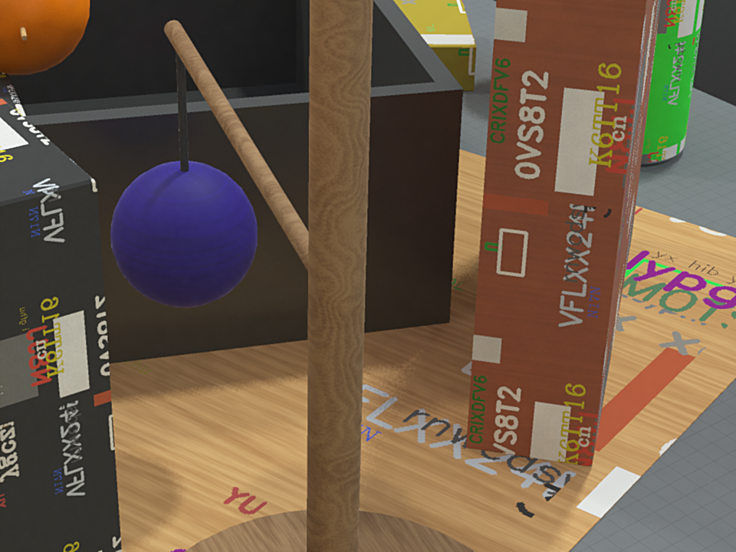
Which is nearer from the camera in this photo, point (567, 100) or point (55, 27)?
point (567, 100)

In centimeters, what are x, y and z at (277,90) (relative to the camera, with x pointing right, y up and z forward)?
(-5.6, 11.4, 97.9)

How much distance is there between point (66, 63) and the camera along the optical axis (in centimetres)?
94.6

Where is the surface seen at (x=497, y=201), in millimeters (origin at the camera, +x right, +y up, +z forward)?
(49, 29, 606)

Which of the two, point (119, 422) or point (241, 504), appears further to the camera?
point (119, 422)

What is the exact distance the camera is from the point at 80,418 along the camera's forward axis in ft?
1.447

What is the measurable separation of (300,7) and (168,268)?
1.303 ft

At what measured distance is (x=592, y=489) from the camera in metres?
0.644

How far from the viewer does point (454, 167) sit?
28.00 inches

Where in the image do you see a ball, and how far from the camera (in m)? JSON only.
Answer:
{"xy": [184, 234], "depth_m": 0.587}

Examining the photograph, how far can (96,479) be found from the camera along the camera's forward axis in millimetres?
454

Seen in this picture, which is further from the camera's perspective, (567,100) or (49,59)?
(49,59)

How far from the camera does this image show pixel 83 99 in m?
0.960

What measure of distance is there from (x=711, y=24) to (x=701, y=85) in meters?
0.088

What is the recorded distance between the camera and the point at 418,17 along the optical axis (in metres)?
1.020

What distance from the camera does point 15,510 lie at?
442mm

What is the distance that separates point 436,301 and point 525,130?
171mm

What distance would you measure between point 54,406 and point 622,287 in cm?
40.7
